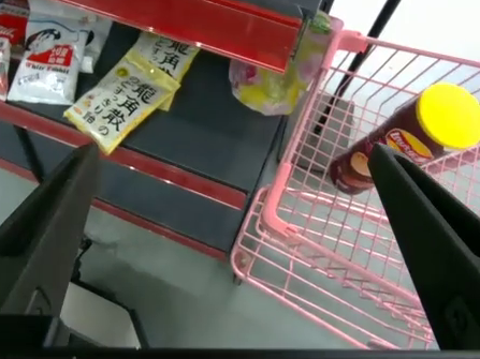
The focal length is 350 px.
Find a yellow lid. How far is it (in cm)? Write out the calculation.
Pixel: (451, 117)
Opposite edges: (425, 90), (477, 142)
Apparent span = √((477 − 425)² + (142 − 90)²) = 74 px
True span ≈ 6.9 cm
Distance = focal length × true span / apparent span = 350 × 6.9 / 74 = 32.6 cm
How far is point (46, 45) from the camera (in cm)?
69.2
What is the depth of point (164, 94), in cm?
67.7
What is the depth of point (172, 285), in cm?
108.1
